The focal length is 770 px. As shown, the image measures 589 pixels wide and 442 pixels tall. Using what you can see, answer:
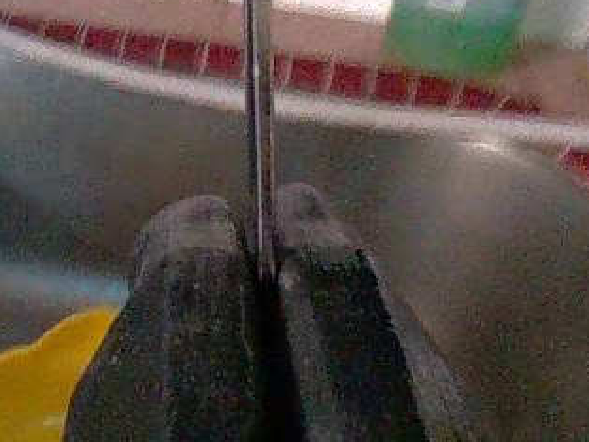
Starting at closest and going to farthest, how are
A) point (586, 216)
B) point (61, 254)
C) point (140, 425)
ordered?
point (140, 425)
point (586, 216)
point (61, 254)

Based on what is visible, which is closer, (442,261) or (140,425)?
(140,425)

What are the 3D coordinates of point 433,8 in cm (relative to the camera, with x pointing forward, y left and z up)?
(36.2, -6.3, 9.9)

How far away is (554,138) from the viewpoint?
0.342 meters

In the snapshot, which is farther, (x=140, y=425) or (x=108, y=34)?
(x=108, y=34)

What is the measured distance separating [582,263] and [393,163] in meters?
0.087

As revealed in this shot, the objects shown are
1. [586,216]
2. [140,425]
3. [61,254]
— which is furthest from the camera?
[61,254]

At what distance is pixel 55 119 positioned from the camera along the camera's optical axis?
13.58 inches

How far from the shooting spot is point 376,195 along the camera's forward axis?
14.31 inches

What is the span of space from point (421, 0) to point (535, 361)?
169 mm

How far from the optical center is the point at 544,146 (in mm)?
344

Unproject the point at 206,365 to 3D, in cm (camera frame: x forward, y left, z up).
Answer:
(6.2, 0.7, -1.2)

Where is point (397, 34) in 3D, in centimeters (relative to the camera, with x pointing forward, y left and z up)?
(38.3, -4.9, 9.2)

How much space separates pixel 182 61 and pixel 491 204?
0.153 metres

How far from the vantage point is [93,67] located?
33.3 centimetres

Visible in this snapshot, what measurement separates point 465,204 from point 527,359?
71mm

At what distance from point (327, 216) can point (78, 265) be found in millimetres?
323

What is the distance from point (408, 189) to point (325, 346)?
30.0 centimetres

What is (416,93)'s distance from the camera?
35.8 centimetres

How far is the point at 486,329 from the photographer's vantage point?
366 mm

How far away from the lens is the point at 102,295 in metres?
0.386

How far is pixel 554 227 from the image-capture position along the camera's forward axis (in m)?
0.337

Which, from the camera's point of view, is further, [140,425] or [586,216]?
[586,216]
